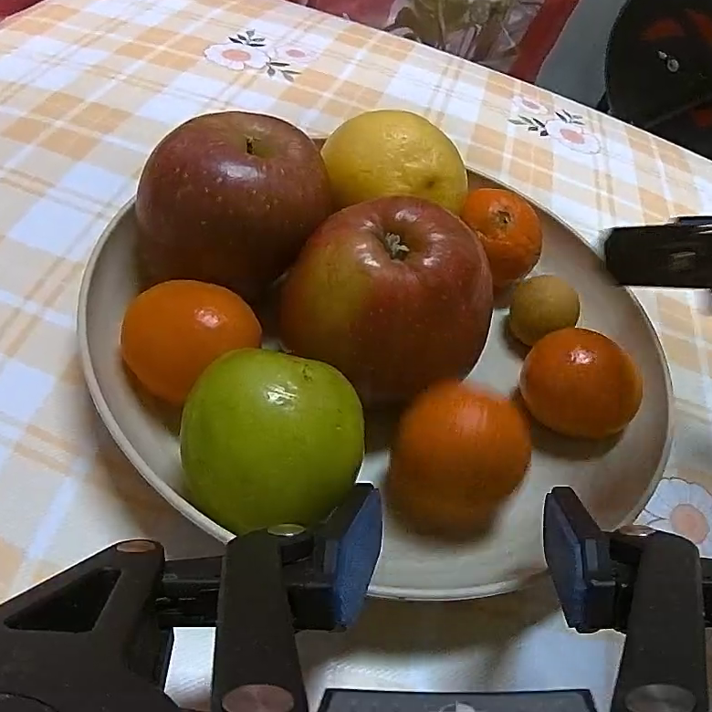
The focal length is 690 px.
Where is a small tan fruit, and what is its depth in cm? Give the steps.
Location: (544, 309)
Edge pixels: (506, 324), (575, 291)
Size in the image = √((575 - 506)² + (324 - 291)²) = 76 px
Actual size ≈ 2.9 cm
Distance = focal length · actual size / size in the image = 690 · 2.9 / 76 = 26.3 cm
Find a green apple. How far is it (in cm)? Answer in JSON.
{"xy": [273, 434], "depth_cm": 14.6}
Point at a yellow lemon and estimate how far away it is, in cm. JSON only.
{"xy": [396, 159], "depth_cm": 22.5}
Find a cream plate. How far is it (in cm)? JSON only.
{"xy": [602, 480], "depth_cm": 21.3}
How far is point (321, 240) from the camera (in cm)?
18.3
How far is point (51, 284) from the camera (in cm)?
20.9
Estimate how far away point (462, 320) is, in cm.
19.0
